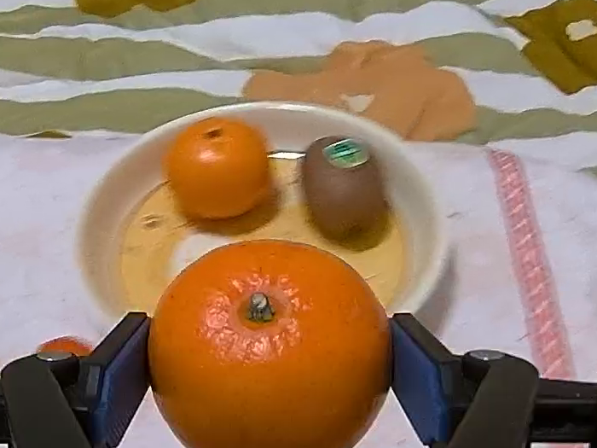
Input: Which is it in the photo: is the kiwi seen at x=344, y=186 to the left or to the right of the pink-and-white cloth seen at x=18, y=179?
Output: right
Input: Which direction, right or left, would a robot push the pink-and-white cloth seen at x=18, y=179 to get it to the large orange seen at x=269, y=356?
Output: right
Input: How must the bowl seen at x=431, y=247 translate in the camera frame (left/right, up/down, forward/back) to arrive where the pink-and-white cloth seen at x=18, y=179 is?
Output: 10.1 inches left; 1.3 inches up; 4.1 inches forward
